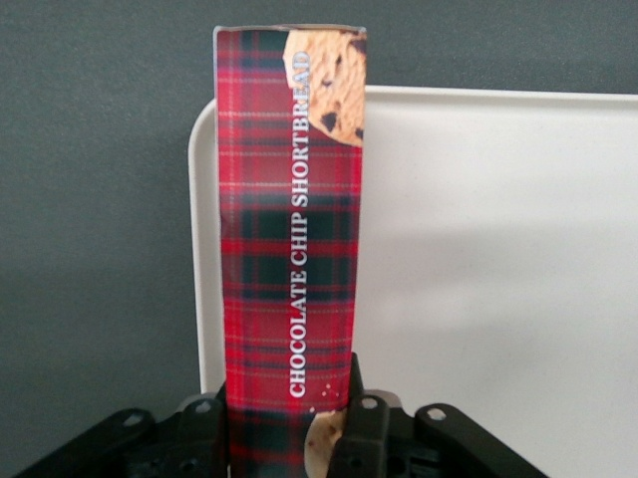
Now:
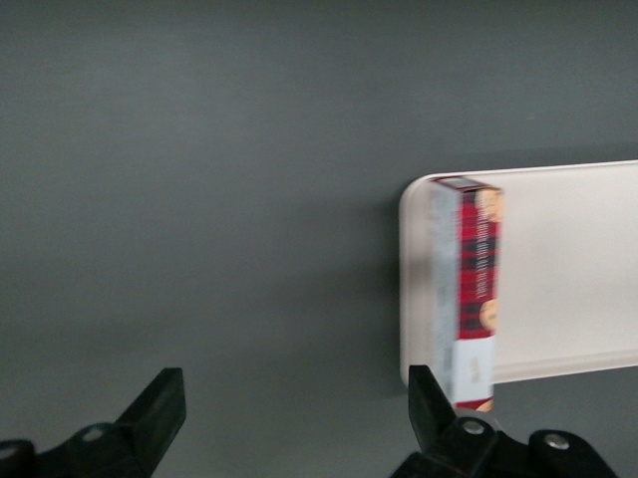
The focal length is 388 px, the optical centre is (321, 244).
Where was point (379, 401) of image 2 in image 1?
out of view
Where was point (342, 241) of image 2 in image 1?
[133, 209]
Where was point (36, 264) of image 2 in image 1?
out of view
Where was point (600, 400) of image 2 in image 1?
out of view
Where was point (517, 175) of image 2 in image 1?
[511, 107]
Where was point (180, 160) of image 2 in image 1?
out of view
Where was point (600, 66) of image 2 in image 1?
out of view
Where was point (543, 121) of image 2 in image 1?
out of view
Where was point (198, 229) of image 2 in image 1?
out of view
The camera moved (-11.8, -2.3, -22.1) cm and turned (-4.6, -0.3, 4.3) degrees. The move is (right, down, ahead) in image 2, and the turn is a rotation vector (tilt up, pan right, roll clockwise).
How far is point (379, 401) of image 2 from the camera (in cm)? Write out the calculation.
Same point in image 1: out of view, so can't triangulate
Depth by eye ≈ 46.9 cm
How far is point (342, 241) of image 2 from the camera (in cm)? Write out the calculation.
Same point in image 1: (133, 209)
Lens distortion: small
Corrected for the turn = (133, 209) rotated by (4.6, 0.3, -4.3) degrees = (131, 192)
Shift in x = 131 − 342 = -211 px
Pixels from centre = 131 − 321 = -190 px
Depth = (focal length × move right − pixels from centre × move ahead) / shift = (388 × (-11.8) − (-190) × (-22.1)) / (-211) = (-4578.4 − 4199) / (-211) = -8777.4 / (-211) = 41.6 cm
